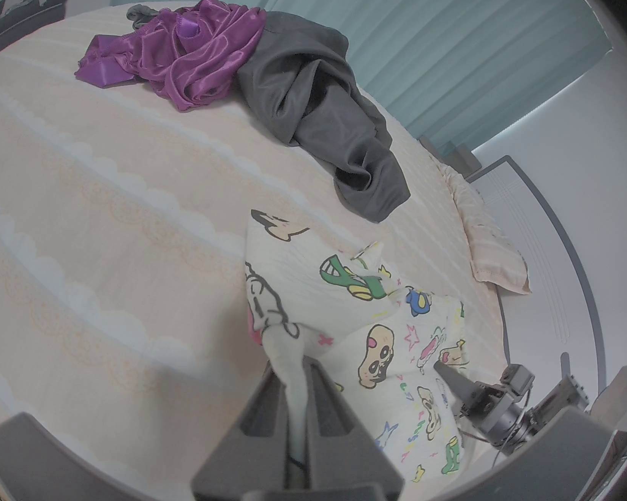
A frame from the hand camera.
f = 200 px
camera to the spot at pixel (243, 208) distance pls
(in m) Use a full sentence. The spot at pixel (243, 208) lies at roughly 0.142 m from the camera.
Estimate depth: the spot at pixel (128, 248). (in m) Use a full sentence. Seen from the camera, the spot at pixel (128, 248) lies at a depth of 0.084 m.
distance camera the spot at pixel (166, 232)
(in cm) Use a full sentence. Looking through the camera, the spot at pixel (166, 232) is about 10.1 cm away.
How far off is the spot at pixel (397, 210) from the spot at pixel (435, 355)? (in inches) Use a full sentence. The Euclidean distance from the spot at pixel (435, 355) to the spot at pixel (397, 210) measures 8.7 in.
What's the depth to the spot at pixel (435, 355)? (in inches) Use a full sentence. The spot at pixel (435, 355) lies at roughly 7.7 in from the camera.
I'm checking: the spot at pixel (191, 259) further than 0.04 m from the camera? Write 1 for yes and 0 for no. 1
